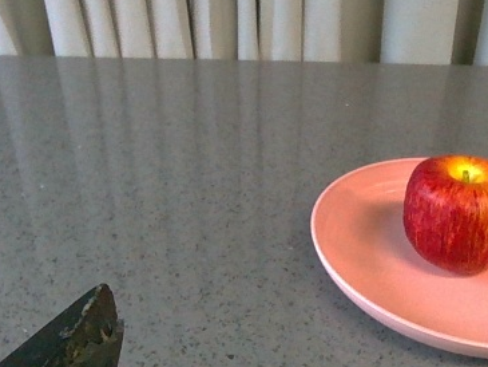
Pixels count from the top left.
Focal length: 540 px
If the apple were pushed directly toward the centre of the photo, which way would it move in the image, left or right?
Left.
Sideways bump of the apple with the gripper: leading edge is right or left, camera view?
Right.
